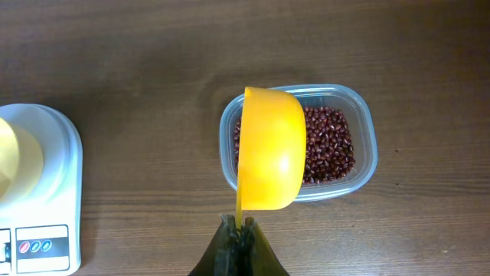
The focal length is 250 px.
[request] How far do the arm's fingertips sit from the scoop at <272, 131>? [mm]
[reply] The gap is 39 millimetres.
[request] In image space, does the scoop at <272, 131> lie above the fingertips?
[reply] Yes.
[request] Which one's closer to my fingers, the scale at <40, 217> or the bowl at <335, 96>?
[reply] Closest is the bowl.
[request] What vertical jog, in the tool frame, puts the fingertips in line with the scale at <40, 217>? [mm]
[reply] Move the gripper 147 millimetres down.
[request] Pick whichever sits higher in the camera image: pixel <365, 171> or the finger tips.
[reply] In the camera image, pixel <365, 171> appears higher than the finger tips.
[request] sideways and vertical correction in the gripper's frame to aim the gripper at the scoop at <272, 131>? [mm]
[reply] It's 12 millimetres right and 33 millimetres up in the gripper's frame.
